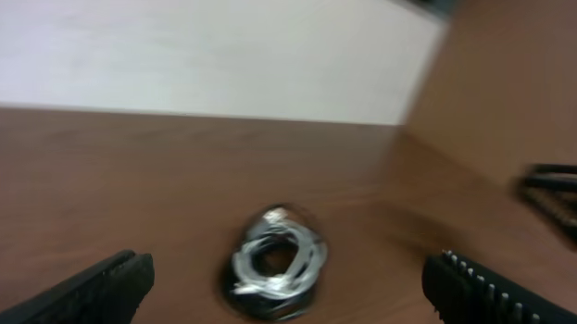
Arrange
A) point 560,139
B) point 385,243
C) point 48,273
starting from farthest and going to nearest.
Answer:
point 560,139 > point 385,243 > point 48,273

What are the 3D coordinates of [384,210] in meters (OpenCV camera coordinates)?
(0.175, 0.088, 0.544)

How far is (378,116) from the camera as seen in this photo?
101.6cm

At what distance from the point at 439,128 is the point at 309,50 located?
1.750 ft

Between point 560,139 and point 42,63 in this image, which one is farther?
point 560,139

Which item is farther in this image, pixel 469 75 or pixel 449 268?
pixel 469 75

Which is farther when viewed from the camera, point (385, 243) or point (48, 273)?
point (385, 243)

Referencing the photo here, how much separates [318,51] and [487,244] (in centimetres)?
55.3

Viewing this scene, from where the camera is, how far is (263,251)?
0.335 meters

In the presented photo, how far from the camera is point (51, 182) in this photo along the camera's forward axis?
0.358 meters

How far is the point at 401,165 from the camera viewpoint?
77.7 centimetres

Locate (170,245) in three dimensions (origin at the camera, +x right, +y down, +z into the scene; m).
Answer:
(-0.129, 0.092, 0.330)

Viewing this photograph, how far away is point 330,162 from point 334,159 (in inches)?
0.89

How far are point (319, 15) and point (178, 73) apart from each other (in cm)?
34.9

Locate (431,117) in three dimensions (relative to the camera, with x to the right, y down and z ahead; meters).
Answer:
(0.478, -0.150, 1.000)

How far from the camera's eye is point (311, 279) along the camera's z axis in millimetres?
301

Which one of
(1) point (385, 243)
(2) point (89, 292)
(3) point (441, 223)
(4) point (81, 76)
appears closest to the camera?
(2) point (89, 292)

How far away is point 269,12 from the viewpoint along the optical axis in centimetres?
62.6

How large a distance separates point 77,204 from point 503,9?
1.038 metres

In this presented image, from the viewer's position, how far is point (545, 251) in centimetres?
59.3

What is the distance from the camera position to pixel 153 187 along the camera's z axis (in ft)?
1.336

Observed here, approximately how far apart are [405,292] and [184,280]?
26.4cm

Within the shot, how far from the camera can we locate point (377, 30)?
2.647 ft
